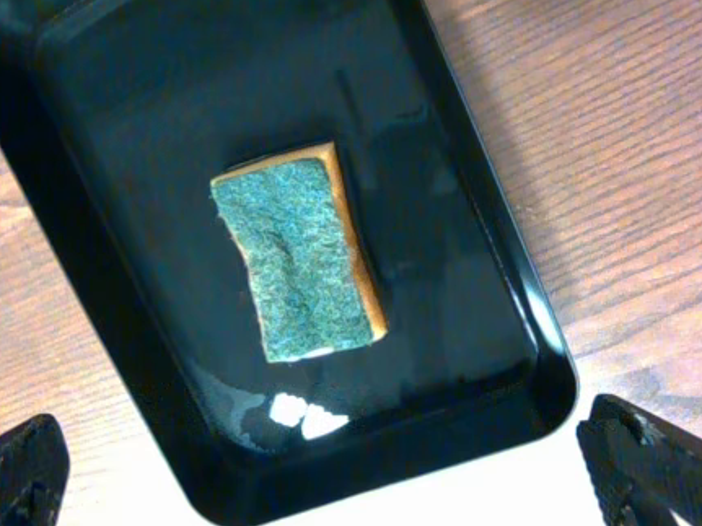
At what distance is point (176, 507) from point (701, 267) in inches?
11.63

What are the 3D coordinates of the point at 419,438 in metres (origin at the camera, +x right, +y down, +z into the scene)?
(0.033, 0.086, 0.263)

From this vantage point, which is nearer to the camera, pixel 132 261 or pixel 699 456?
pixel 699 456

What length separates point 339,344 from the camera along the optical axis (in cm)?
23.3

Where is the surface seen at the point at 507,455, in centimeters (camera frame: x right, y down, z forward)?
(7.8, 9.7, 27.3)

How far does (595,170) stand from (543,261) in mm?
46

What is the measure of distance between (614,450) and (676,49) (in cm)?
21.0

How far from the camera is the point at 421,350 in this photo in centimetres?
26.4

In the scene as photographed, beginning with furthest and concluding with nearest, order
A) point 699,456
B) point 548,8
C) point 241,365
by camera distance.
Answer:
point 241,365 > point 548,8 > point 699,456

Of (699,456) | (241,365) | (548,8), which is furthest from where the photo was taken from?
(241,365)

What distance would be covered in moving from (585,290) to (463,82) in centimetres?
11.1

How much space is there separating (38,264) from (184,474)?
13.7 centimetres

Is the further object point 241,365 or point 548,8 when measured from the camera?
point 241,365

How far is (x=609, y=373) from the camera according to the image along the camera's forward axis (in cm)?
26.0

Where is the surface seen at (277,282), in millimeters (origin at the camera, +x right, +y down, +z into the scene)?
(-33, 9, 231)

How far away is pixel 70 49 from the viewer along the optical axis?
24.6 cm

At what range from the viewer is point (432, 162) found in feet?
0.803

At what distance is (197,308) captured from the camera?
0.269 meters

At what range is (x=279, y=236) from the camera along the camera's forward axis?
0.754 ft

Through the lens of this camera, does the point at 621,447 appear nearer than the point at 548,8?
Yes

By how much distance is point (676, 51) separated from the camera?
229mm

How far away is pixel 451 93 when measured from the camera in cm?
21.2

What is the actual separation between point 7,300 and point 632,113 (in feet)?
1.074
